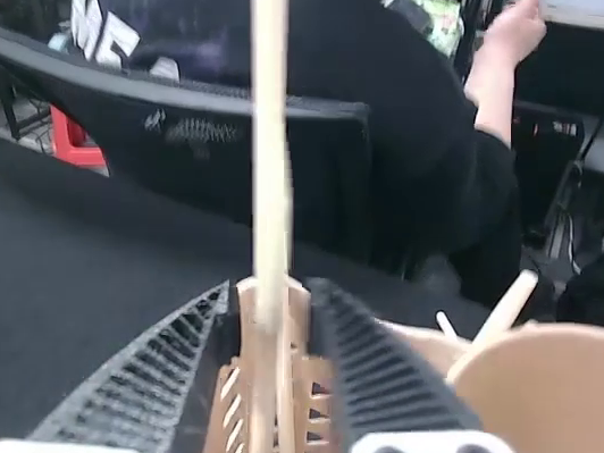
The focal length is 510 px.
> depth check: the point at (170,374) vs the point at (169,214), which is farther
The point at (169,214), I'd say.
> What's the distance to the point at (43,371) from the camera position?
I'd estimate 12.2 inches.
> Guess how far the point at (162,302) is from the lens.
Roughly 14.2 inches.
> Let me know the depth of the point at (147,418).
The depth is 3.3 inches.
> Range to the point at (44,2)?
Its depth is about 70.2 inches.
